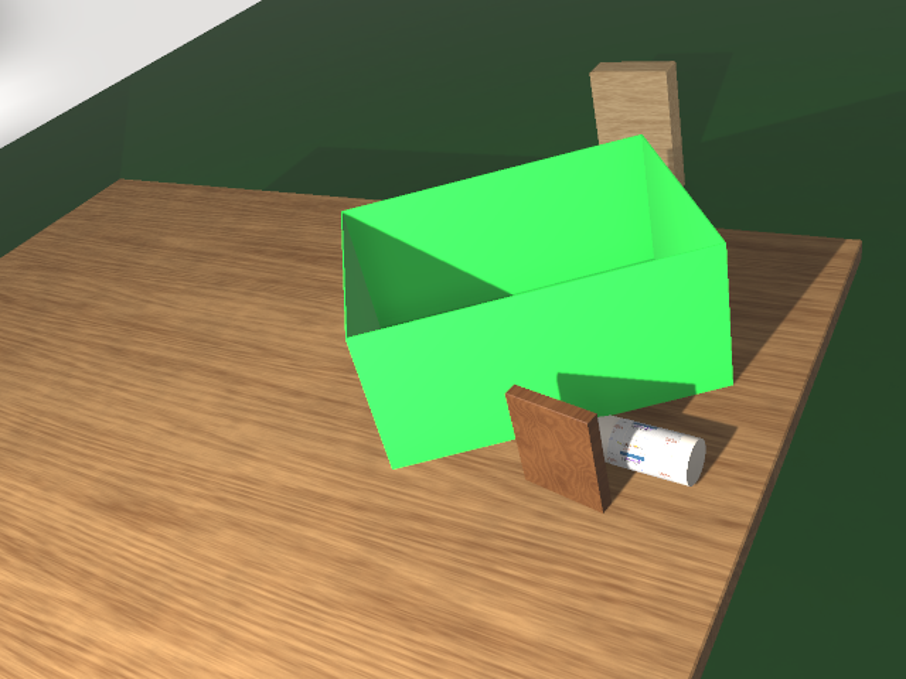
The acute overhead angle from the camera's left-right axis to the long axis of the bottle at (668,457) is 34 deg.
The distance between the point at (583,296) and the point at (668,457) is 7 inches.
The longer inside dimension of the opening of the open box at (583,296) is 15 inches.
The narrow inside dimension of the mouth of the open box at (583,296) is 11 inches.
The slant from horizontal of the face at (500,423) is 90 deg.
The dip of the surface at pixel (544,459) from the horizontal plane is 90 deg.
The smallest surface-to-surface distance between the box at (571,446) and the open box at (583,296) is 2 inches.
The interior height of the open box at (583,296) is 7 inches.
